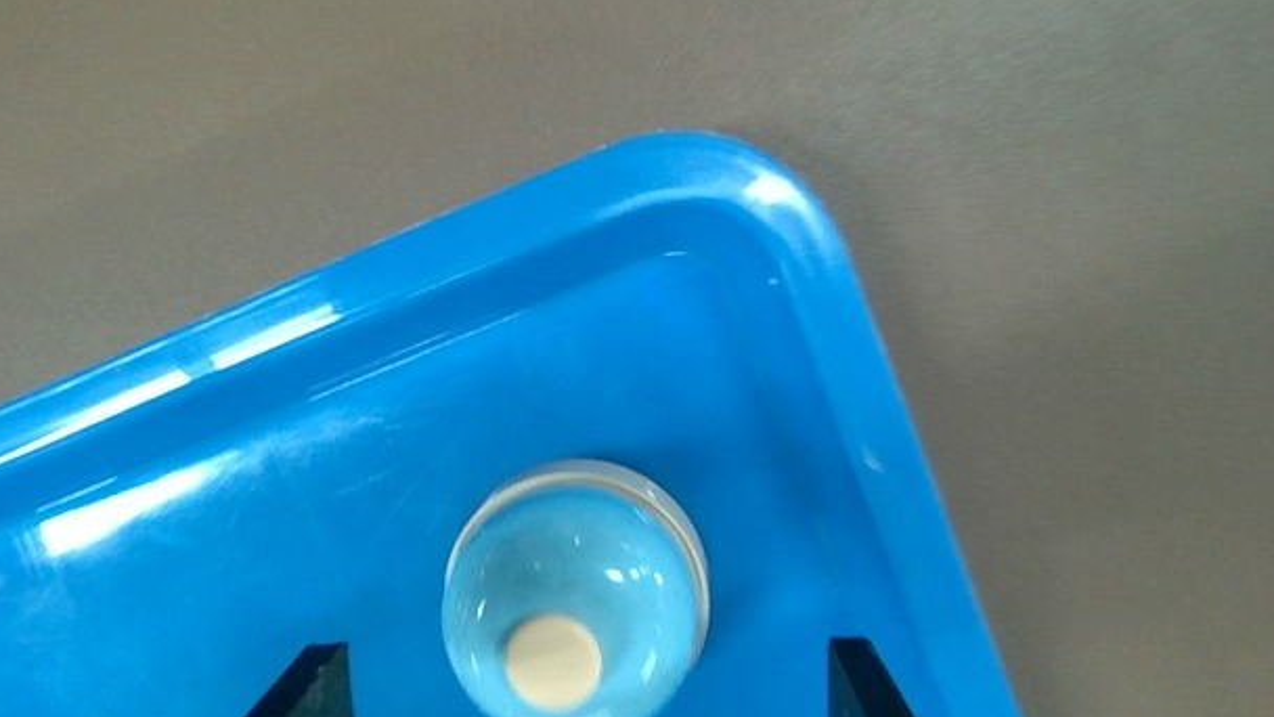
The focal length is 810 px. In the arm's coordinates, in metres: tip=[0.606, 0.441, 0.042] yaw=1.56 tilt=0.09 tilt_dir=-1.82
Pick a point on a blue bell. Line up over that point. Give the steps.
Blue bell: at (575, 629)
Spot straight below the gripper: (590, 648)
Gap right in the image: about -0.003 m
Gap up in the image: about 0.004 m
Image right, in the arm's axes = (cos(yaw), sin(yaw)) = (cos(1.56), sin(1.56)) = (0.011, 1.000)
Image up, in the arm's axes = (-sin(yaw), cos(yaw)) = (-1.000, 0.011)
Move = gap right * image right + gap up * image up = -0.003 * (0.011, 1.000) + 0.004 * (-1.000, 0.011) = (-0.004, -0.003) m
Target = tip + move = (0.606, 0.441) + (-0.004, -0.003) = (0.602, 0.438) m
Length of the move = sqrt((-0.004)^2 + (-0.003)^2) = 0.005 m
Already lined up (within 0.02 m)? 0.005 < 0.02, so yes
